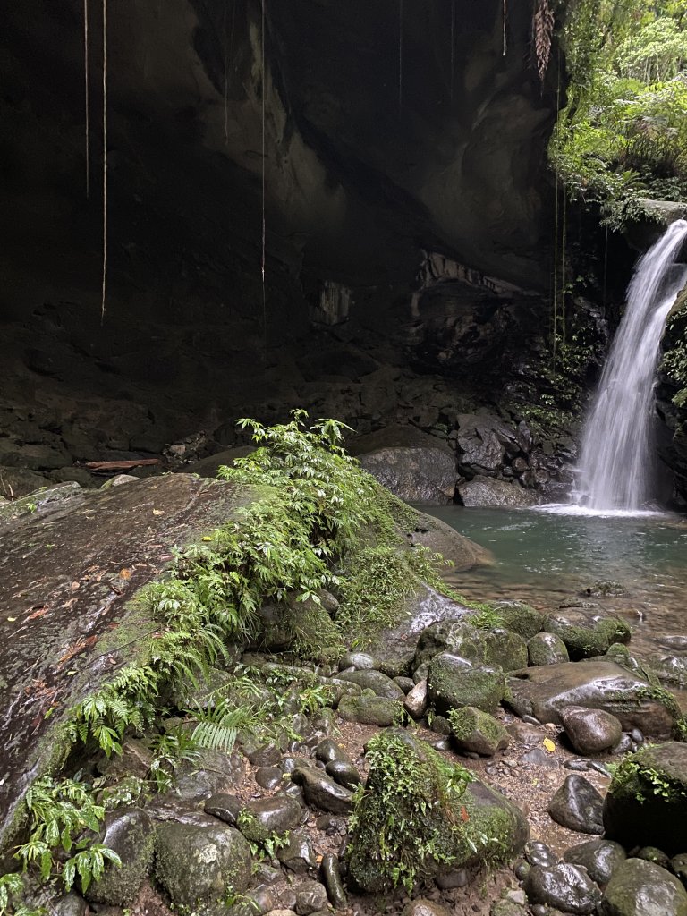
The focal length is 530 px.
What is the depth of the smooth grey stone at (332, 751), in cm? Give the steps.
Edge pixels: (314, 757), (349, 757)
Physical size: about 15.5 cm
Size in pixels = 349 - 314 = 35 px
Depth = focal length * physical size / size in pixels = 530 * 15.5 / 35 = 234.7 cm
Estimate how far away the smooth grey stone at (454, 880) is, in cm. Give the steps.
Edge pixels: (435, 883), (469, 877)
Physical size: about 11.4 cm
Size in pixels = sqrt((469 - 435)^2 + (883 - 877)^2) = 35 px
Depth = focal length * physical size / size in pixels = 530 * 11.4 / 35 = 172.6 cm
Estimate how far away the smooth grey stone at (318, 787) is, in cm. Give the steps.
Edge pixels: (293, 770), (350, 812)
Physical size: about 27.2 cm
Size in pixels = sqrt((350 - 293)^2 + (812 - 770)^2) = 71 px
Depth = focal length * physical size / size in pixels = 530 * 27.2 / 71 = 203.0 cm
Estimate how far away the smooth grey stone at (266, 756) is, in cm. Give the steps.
Edge pixels: (248, 759), (281, 751)
Physical size: about 14.7 cm
Size in pixels = sqrt((281 - 248)^2 + (759 - 751)^2) = 34 px
Depth = focal length * physical size / size in pixels = 530 * 14.7 / 34 = 229.1 cm
